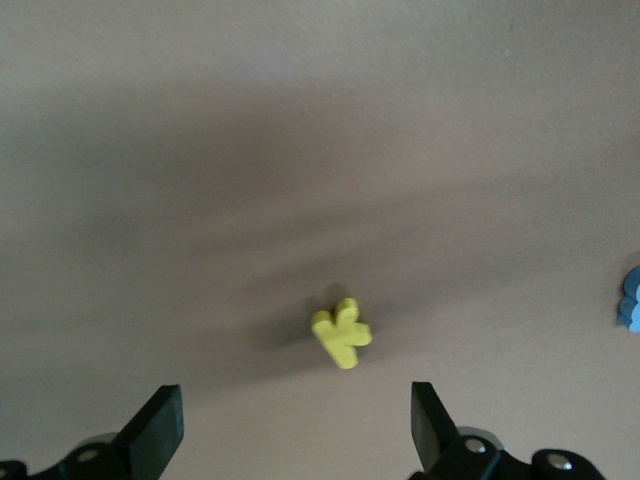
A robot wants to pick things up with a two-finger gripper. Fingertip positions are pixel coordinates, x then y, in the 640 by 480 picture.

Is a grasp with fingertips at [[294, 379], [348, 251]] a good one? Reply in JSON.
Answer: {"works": false, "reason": "slips"}

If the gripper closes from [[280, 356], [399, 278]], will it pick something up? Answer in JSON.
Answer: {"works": true}

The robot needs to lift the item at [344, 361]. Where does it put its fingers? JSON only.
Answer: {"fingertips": [[320, 388], [370, 264]]}

